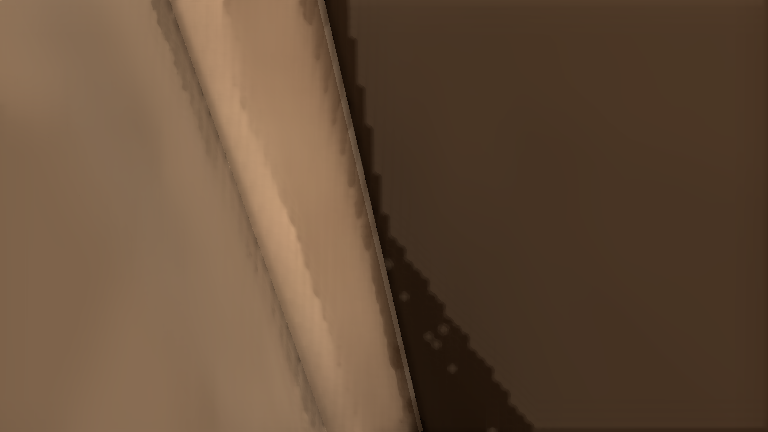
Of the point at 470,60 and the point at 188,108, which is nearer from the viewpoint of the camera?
the point at 470,60

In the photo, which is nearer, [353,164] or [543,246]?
[543,246]

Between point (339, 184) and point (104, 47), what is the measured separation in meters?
0.343

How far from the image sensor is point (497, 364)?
272 mm

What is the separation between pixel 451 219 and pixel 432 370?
24.1 cm

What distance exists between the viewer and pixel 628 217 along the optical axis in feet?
0.425

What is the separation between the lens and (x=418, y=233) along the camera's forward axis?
0.352m

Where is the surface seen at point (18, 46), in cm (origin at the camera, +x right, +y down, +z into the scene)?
(-6.5, -3.0, 8.8)

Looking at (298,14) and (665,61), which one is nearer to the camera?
(665,61)

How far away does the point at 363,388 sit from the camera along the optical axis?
603 mm

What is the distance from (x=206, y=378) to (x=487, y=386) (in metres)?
0.208

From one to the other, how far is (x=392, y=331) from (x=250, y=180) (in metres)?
0.250

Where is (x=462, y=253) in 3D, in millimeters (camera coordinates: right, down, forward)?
(43, 21, 271)

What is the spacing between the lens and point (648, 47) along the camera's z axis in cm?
10.6

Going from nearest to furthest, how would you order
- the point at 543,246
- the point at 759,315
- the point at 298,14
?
the point at 759,315, the point at 543,246, the point at 298,14

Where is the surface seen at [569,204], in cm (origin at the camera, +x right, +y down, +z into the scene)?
(5.8, -0.4, 15.4)

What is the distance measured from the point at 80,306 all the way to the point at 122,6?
0.517 ft

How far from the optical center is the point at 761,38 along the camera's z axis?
8.3 centimetres

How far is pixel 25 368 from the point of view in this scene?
6.0 cm

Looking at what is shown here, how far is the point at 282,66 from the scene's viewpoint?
1.399 feet

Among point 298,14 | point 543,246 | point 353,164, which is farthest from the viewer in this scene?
point 353,164

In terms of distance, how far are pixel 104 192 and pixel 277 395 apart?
20.0 cm

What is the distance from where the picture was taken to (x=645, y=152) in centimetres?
11.7
